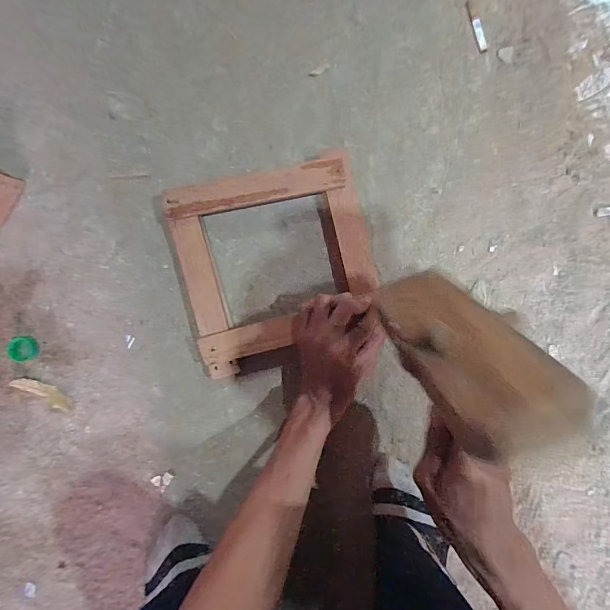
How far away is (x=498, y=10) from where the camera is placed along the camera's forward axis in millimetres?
463

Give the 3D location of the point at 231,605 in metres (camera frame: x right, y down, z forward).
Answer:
(-0.057, 0.232, 0.290)

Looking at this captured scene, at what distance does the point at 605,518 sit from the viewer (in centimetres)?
46.5

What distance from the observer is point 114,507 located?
0.481 metres

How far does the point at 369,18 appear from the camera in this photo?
445mm

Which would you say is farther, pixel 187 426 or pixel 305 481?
pixel 187 426

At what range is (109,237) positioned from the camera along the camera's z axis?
472 millimetres

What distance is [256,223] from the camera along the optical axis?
46.6cm

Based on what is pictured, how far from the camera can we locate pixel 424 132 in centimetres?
45.0

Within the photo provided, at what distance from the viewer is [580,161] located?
0.481 meters

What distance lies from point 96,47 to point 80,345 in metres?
0.376

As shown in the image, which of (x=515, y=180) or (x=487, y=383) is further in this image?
(x=515, y=180)

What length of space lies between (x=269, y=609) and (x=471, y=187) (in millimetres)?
485

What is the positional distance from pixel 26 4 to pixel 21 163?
205 mm

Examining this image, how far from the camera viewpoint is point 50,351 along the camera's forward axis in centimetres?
47.9

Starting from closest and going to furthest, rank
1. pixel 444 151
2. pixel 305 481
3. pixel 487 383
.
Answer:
pixel 487 383 → pixel 305 481 → pixel 444 151

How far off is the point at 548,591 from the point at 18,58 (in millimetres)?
804

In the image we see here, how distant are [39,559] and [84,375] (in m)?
0.245

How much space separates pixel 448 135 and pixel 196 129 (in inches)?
12.20

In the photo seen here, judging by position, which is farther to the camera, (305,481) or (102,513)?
(102,513)

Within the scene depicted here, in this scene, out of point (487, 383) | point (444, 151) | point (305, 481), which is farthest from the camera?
point (444, 151)

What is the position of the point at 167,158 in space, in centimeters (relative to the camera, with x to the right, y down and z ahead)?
(-17.3, -18.4, 46.9)

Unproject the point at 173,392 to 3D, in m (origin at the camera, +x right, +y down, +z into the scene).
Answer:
(-0.167, 0.111, 0.476)
